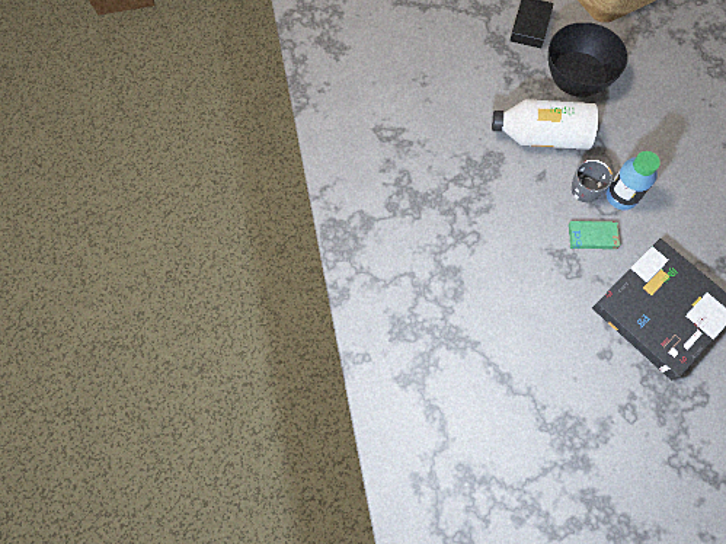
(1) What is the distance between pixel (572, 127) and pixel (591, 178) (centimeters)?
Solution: about 8.2cm
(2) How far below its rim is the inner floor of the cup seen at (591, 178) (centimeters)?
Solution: about 3.9cm
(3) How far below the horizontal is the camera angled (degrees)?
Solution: about 69°
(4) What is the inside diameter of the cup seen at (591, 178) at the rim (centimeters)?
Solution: about 4.6cm
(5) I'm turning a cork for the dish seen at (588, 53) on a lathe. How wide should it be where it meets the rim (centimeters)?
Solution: about 11.5cm
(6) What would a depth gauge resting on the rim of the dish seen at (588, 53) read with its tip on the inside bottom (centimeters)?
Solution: about 4.7cm
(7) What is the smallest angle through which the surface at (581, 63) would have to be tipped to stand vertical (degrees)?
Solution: about 90°
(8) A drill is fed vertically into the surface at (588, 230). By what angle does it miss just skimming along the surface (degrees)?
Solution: about 90°
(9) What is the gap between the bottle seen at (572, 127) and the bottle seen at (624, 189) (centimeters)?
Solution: about 5.4cm
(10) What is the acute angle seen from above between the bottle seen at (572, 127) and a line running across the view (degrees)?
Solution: about 5°
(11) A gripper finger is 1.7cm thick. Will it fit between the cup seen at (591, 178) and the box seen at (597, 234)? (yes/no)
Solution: yes
